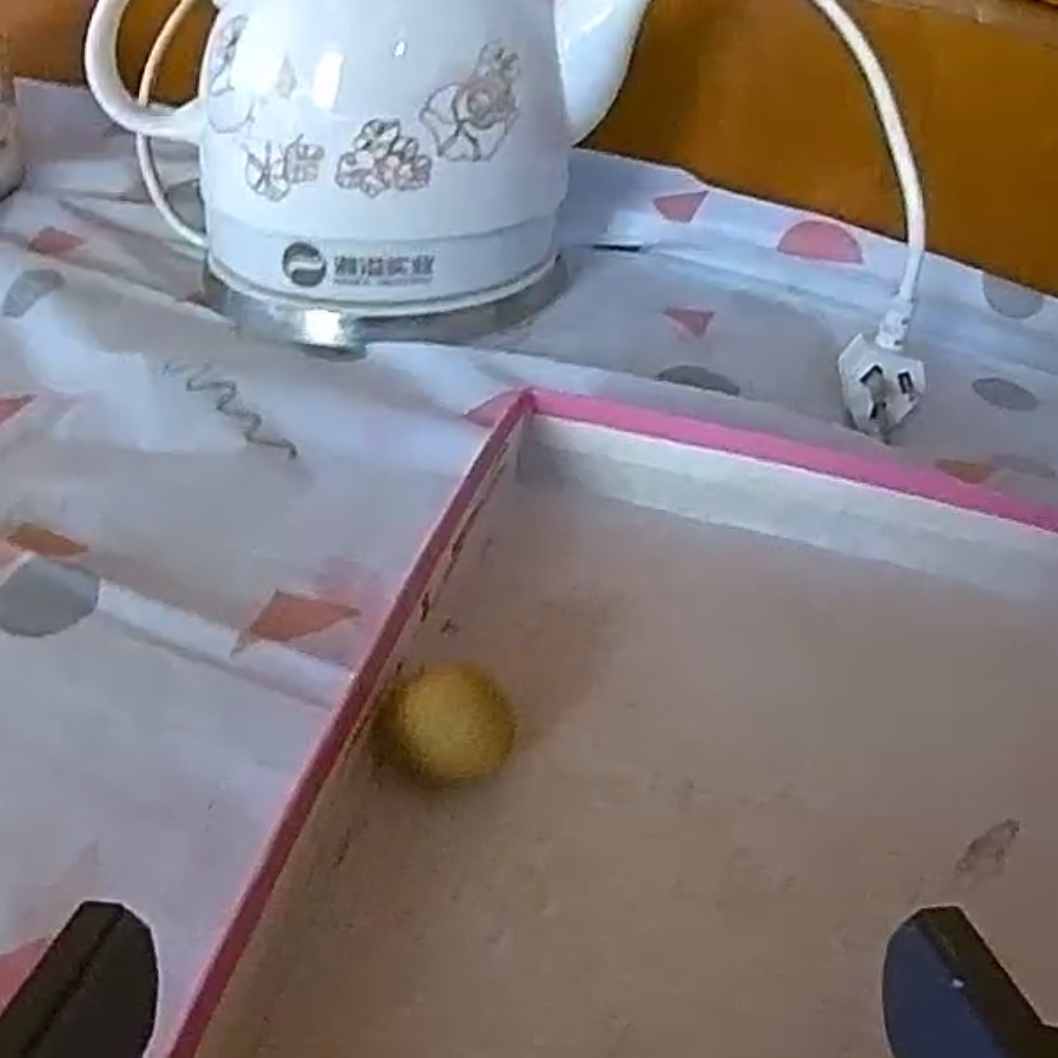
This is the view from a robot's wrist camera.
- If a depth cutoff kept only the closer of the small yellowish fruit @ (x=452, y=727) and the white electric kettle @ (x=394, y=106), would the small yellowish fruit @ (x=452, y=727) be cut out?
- No.
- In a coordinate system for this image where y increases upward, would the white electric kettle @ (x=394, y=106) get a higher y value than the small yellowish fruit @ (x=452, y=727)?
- Yes.
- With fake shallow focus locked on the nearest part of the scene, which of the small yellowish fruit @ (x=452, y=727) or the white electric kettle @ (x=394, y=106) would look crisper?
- The small yellowish fruit.
